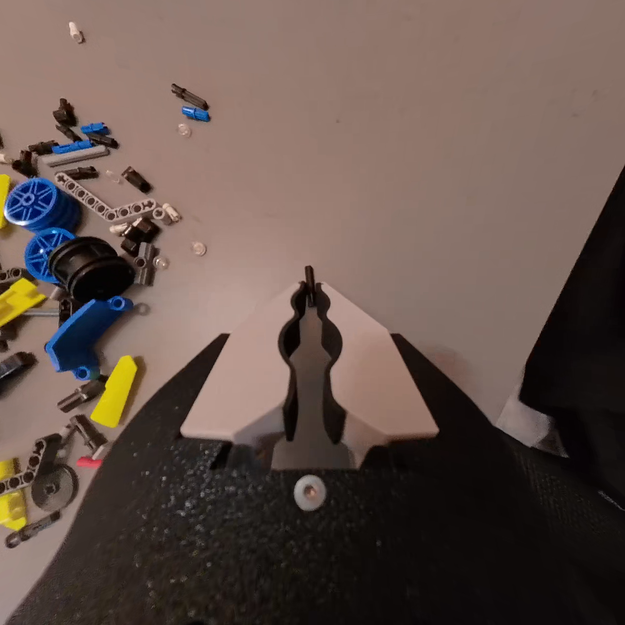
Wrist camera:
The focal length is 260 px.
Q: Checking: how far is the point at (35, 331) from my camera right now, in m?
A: The distance between the lens and the point at (35, 331) is 0.155 meters.
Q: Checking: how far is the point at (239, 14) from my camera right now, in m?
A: The distance between the lens and the point at (239, 14) is 0.175 meters.
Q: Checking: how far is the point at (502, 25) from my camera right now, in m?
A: The distance between the lens and the point at (502, 25) is 0.170 meters.
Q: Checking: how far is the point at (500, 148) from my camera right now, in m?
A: The distance between the lens and the point at (500, 148) is 0.162 meters.
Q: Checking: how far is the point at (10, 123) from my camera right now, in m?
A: The distance between the lens and the point at (10, 123) is 0.171 meters.
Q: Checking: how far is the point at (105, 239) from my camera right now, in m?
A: The distance between the lens and the point at (105, 239) is 0.161 meters.
